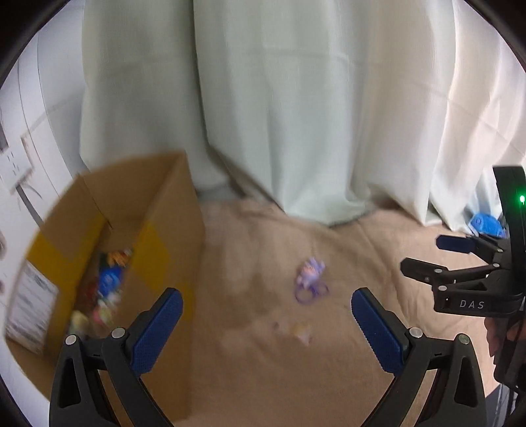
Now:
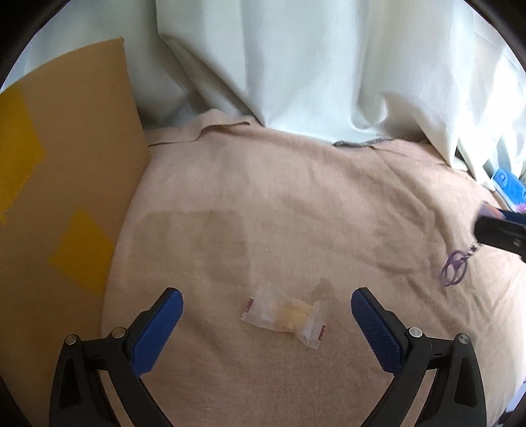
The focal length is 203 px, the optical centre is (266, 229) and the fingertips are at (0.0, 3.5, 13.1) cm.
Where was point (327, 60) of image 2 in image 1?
[329, 155]
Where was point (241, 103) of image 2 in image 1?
[267, 196]
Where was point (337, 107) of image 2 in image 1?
[334, 190]
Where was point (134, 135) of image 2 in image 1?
[197, 219]
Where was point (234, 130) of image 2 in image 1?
[263, 214]
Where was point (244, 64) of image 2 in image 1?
[270, 172]
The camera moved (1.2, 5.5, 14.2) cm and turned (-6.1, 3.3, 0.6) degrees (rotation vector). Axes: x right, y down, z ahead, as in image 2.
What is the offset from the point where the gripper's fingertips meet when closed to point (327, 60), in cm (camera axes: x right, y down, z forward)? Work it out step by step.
Match in image 1: (329, 155)
Lens distortion: too large to triangulate
Depth by eye ≈ 18.0 cm
Right of the camera ≈ 7.8 cm
Down from the camera ≈ -21.3 cm
From the fingertips = (right, down, depth) − fingertips = (7.8, -21.3, 18.0) − (0.0, 3.5, 13.1) = (7.8, -24.8, 4.9) cm
If I closed now, would that point be between the fingertips? no
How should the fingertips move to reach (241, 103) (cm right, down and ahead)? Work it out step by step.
Match in image 1: (267, 196)
Lens distortion: too large to triangulate
Depth by eye ≈ 21.5 cm
Right of the camera ≈ -3.1 cm
Down from the camera ≈ -15.5 cm
From the fingertips = (right, down, depth) − fingertips = (-3.1, -15.5, 21.5) − (0.0, 3.5, 13.1) = (-3.1, -19.0, 8.4) cm
If I closed now, would that point be between the fingertips? no
